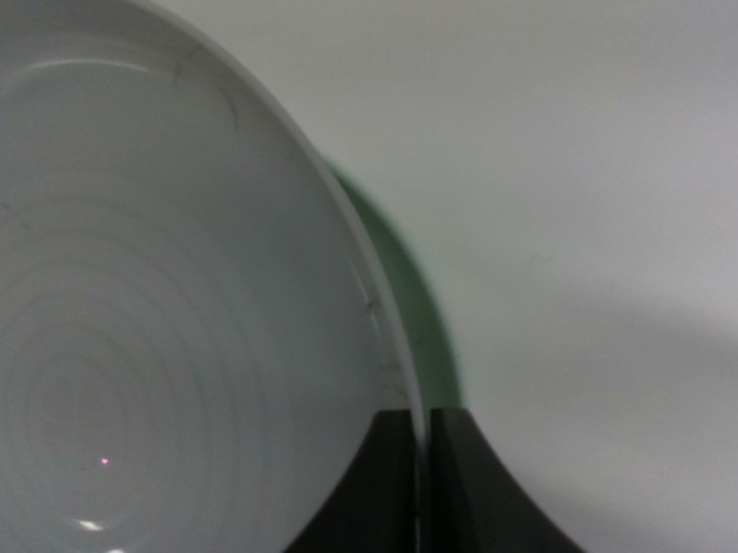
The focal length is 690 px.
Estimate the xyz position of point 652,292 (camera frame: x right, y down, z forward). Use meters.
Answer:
(0.077, 0.004, 0.186)

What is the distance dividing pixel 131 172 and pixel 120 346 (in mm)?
38

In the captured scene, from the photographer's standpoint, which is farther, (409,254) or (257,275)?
(409,254)

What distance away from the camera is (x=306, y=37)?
21.8cm

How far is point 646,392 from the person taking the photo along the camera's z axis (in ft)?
0.61

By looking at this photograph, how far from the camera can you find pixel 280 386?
151 mm

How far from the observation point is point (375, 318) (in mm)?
206

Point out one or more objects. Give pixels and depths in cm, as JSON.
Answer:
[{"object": "grey bowl", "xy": [109, 307], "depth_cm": 15.6}, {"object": "green bowl", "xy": [408, 292], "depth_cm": 20.6}]

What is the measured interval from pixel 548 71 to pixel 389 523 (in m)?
0.15

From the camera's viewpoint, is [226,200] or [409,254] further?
[409,254]

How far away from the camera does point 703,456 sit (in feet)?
0.60

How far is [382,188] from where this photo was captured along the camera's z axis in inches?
8.24

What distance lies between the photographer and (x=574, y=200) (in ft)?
0.63

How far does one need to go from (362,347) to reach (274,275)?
0.02 metres

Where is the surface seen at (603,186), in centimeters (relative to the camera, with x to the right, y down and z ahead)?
(6.5, -2.5, 19.1)

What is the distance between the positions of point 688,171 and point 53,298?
162 millimetres

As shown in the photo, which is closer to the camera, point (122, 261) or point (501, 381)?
point (122, 261)

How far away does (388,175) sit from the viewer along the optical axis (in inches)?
8.22
